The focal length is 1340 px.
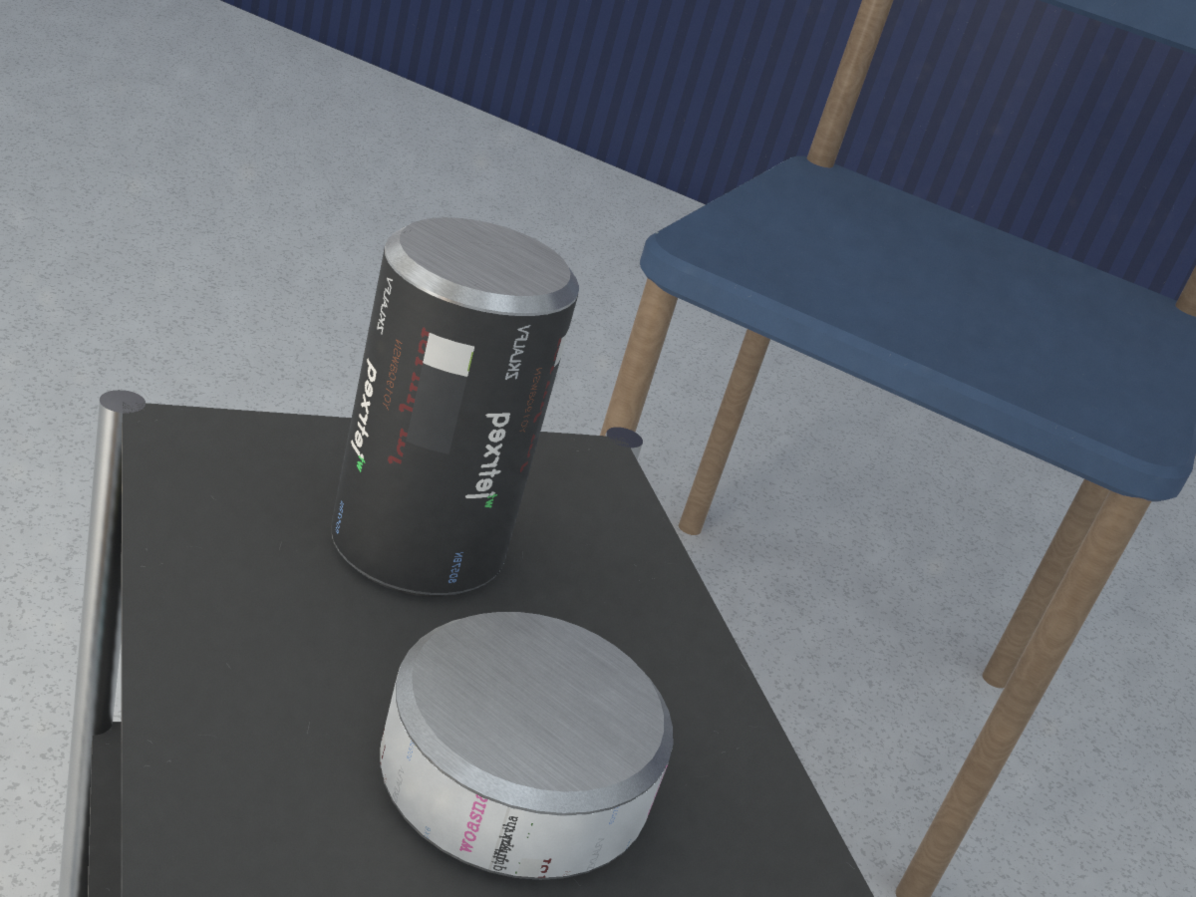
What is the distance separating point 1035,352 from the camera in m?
1.057

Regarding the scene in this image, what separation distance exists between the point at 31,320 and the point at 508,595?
129.3 centimetres

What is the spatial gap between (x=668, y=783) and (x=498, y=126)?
2.378 meters

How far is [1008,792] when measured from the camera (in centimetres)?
132.1

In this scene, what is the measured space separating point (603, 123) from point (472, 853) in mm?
2373

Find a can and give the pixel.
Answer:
(524,745)

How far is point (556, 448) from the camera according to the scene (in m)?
0.596

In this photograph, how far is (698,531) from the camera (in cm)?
157.4

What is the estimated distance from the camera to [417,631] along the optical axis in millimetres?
465

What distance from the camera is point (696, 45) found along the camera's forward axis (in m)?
2.490

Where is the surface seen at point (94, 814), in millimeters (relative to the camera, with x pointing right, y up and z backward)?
(-218, -158, -581)

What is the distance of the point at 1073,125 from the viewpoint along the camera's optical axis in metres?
2.255

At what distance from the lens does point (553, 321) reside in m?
0.436

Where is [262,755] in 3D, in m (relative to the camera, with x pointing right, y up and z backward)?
(-0.100, -0.091, -0.399)

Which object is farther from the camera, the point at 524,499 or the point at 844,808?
the point at 844,808

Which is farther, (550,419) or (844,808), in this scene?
(550,419)

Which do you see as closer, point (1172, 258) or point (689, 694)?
point (689, 694)

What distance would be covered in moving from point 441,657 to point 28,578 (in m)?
0.945
